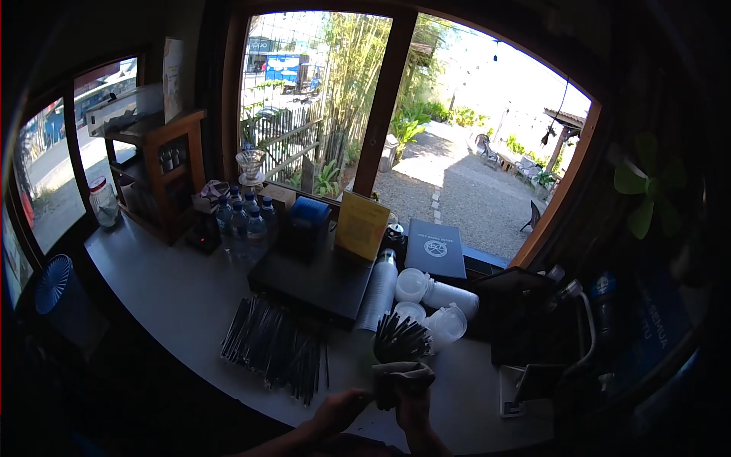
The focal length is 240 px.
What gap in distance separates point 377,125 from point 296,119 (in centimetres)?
266.8

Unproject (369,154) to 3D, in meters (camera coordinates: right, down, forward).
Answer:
(0.023, -0.243, 0.819)

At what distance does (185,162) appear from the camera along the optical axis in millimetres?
690

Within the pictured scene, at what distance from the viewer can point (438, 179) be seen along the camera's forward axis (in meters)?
4.793

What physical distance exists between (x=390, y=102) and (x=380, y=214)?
0.376 metres

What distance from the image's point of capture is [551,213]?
0.703 m

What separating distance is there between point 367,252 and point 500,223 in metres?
3.949

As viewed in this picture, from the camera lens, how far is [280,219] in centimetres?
73.7

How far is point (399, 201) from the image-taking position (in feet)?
11.579

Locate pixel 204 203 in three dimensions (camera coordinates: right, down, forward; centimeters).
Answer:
(-57.1, -6.7, 69.9)

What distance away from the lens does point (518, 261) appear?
0.852m

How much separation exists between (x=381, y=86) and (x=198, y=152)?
72.8cm

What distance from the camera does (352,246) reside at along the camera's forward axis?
2.509 ft

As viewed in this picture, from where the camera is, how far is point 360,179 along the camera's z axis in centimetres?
88.1

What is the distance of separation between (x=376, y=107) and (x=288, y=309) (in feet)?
2.287

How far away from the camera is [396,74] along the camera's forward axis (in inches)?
25.19

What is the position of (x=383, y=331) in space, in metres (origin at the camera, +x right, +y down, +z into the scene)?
(0.047, 0.253, 0.501)
